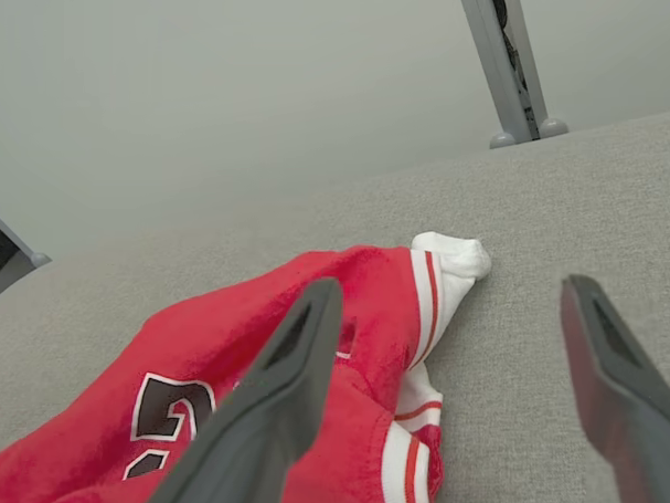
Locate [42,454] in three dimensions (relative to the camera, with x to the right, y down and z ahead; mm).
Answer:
(-157, 110, 340)

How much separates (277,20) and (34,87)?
432mm

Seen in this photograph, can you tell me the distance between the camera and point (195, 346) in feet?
1.065

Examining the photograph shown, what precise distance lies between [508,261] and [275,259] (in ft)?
0.656

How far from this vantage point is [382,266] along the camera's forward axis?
0.287 meters

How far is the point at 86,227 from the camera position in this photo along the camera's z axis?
1.104 m

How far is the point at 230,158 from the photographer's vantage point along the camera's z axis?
2.923 feet

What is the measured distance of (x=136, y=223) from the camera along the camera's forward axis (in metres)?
1.054

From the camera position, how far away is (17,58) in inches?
34.52

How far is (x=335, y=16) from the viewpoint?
0.685m

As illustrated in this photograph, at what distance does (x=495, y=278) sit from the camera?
31.4 cm

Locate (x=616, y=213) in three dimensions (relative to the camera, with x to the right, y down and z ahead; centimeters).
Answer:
(17.0, -2.1, 30.8)

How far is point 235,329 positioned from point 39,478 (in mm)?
131

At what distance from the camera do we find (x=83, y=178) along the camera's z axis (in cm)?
101.4

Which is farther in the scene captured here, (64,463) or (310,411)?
(64,463)

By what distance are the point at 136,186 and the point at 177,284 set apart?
0.552 meters

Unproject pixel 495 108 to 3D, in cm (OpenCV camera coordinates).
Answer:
(21.3, -19.1, 70.2)

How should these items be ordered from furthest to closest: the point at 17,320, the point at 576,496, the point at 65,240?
the point at 65,240, the point at 17,320, the point at 576,496

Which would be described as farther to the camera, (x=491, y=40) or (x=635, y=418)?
(x=491, y=40)

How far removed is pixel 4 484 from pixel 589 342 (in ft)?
1.152

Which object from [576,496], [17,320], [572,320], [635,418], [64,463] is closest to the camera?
[635,418]

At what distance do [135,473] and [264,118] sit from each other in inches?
23.15

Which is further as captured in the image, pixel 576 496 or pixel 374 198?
pixel 374 198
